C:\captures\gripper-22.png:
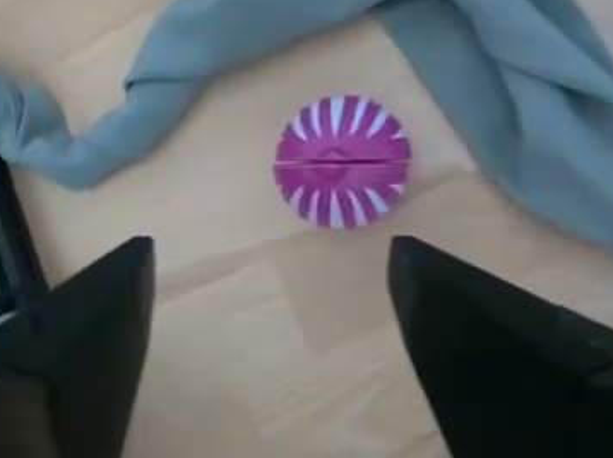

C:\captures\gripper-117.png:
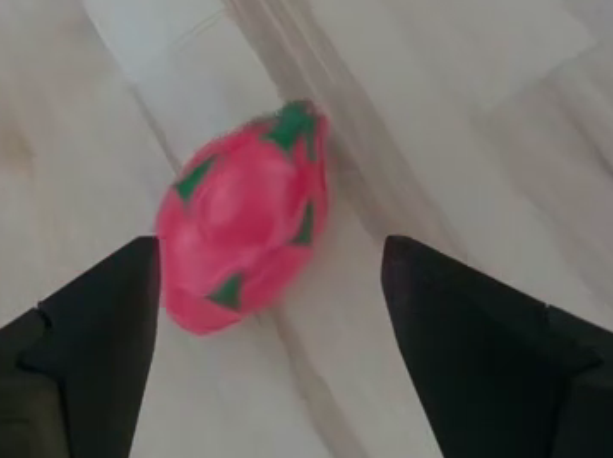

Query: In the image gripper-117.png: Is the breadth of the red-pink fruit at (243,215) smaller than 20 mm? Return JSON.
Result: {"estimate": false}
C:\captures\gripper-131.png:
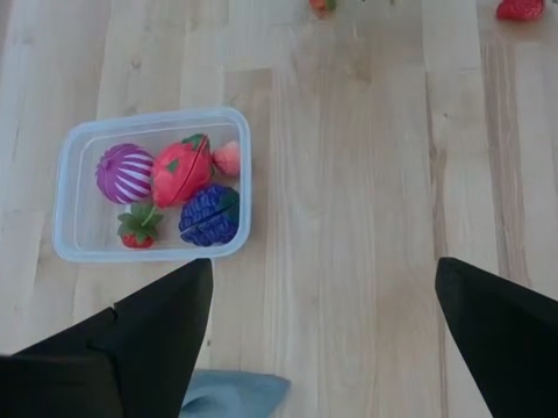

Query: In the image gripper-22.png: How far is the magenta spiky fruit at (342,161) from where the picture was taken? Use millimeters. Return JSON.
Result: {"estimate_mm": 209}
